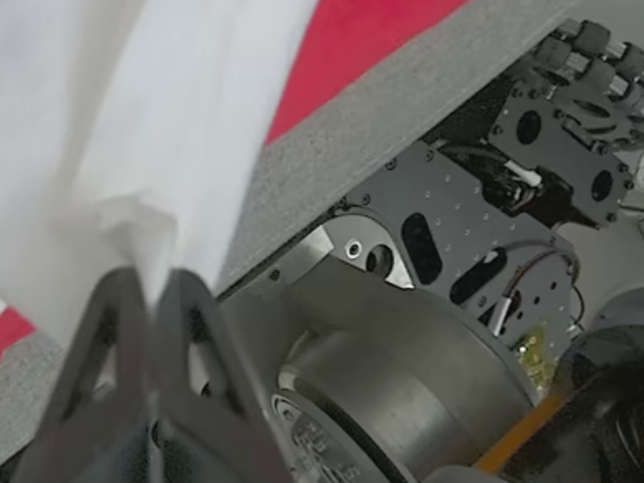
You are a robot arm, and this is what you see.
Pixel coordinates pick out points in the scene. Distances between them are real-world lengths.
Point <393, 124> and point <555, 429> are 178 mm apart.
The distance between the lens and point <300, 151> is 258 mm.
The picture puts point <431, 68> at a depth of 286 mm.
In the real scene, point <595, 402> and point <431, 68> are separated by 177 mm, point to point.
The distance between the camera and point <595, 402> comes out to 377 mm.
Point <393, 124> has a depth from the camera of 283 mm.
